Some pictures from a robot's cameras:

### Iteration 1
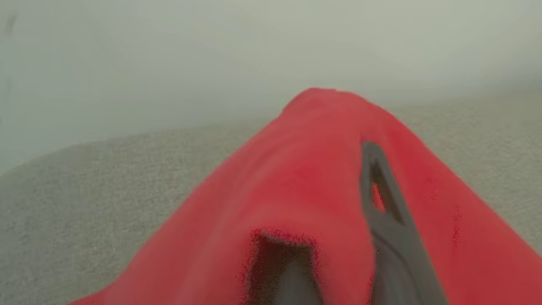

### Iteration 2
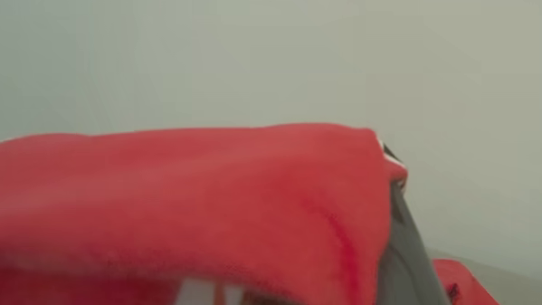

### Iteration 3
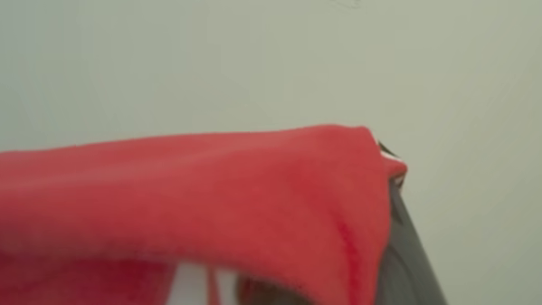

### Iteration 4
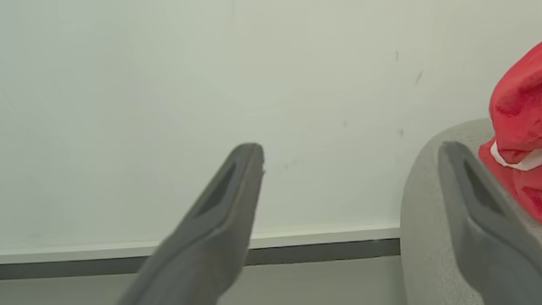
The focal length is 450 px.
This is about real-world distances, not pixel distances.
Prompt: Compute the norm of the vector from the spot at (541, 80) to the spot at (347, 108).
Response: 40.4cm

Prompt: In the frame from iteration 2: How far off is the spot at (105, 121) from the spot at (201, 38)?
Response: 22.3cm

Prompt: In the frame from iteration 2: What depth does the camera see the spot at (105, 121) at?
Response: 78.4cm

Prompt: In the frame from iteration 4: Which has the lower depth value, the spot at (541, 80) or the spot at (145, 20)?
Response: the spot at (541, 80)

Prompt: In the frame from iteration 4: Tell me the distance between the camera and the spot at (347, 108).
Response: 68.1cm

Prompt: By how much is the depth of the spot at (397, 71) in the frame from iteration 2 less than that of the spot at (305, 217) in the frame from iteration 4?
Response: 17.4cm

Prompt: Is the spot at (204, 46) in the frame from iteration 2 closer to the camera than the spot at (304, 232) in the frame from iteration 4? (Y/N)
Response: Y

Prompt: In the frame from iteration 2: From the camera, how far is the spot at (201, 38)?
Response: 68.6cm

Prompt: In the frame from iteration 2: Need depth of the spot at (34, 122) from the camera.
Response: 82.3cm

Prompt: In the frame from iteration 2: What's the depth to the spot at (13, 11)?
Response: 76.4cm

